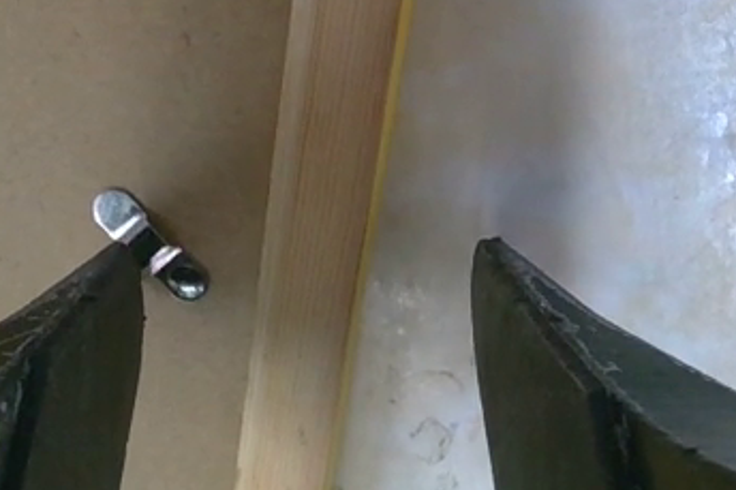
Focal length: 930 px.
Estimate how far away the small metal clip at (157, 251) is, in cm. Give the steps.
Real size ≈ 2.5 cm
Edge pixels: (101, 195), (202, 296)
Size in the image = √((202 − 101)² + (296 − 195)²) = 143 px
Distance = focal length × real size / size in the image = 930 × 2.5 / 143 = 16.3 cm
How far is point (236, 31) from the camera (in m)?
0.14
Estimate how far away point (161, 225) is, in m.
0.16
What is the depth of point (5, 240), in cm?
16.5
